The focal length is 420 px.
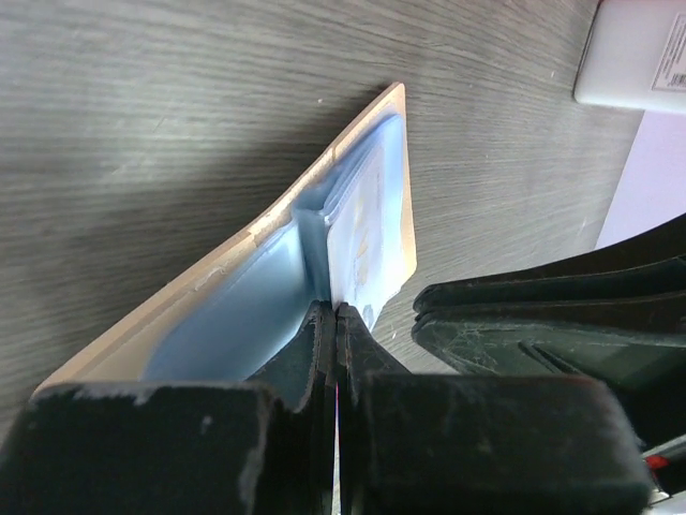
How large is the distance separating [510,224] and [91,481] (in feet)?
1.09

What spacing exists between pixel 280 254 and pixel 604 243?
65.0 cm

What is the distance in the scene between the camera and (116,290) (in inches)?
4.61

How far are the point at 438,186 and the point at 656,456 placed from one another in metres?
0.15

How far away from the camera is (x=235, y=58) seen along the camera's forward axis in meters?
0.12

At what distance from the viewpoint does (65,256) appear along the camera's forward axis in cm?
10.5

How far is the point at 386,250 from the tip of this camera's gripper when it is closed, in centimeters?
5.0

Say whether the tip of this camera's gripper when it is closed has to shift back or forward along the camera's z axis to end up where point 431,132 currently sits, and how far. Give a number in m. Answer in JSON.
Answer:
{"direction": "forward", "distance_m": 0.055}

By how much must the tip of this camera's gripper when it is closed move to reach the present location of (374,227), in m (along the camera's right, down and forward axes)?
(0.016, -0.031, 0.022)

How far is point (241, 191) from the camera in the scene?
0.448 feet

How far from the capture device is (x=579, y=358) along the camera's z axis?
134 mm

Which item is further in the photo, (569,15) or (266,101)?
(569,15)

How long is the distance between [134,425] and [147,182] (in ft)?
0.31

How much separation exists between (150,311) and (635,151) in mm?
686

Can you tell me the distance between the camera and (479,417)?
3.2 centimetres

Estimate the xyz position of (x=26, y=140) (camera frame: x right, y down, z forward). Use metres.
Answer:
(-0.070, -0.026, 0.091)

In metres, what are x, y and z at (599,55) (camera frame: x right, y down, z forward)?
(0.189, -0.151, 0.307)

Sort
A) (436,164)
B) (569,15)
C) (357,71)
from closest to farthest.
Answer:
1. (357,71)
2. (436,164)
3. (569,15)

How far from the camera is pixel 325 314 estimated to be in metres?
0.13

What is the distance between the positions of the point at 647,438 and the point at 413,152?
141 millimetres

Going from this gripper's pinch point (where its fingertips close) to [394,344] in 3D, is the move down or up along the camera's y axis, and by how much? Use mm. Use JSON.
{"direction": "down", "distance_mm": 32}

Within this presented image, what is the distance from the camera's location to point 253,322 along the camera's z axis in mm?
129

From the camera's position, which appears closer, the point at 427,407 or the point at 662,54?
the point at 427,407

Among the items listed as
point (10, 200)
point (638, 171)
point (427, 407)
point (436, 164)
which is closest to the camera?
point (427, 407)

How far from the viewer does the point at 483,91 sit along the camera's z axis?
8.96 inches

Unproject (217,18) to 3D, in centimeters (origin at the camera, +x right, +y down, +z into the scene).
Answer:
(-3.4, -6.5, 11.2)

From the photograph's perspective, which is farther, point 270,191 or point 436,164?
point 436,164
